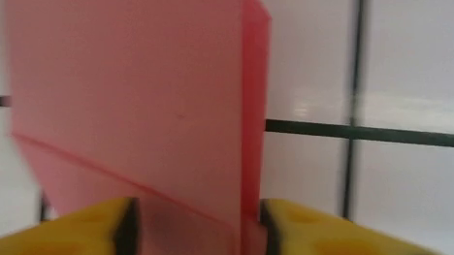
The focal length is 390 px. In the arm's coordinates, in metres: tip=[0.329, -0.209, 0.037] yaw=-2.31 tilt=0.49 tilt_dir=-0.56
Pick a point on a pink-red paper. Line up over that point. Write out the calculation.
Pink-red paper: pixel (137, 27)
Spot straight below the gripper: (205, 185)
Gap right in the image ≈ -0.022 m
Gap up in the image ≈ 0.051 m
Image right, in the arm's axes = (cos(yaw), sin(yaw)) = (cos(-2.31), sin(-2.31)) = (-0.674, -0.739)
Image up, in the arm's axes = (-sin(yaw), cos(yaw)) = (0.739, -0.674)
Move = gap right × image right + gap up × image up = -0.022 × (-0.674, -0.739) + 0.051 × (0.739, -0.674) = (0.053, -0.018) m
Goal = tip + move = (0.329, -0.209) + (0.053, -0.018) = (0.382, -0.227) m
Length of the move = √(0.053² + (-0.018)²) = 0.056 m
Lined up to begin with (within 0.02 m)? 0.056 ≥ 0.02, so no
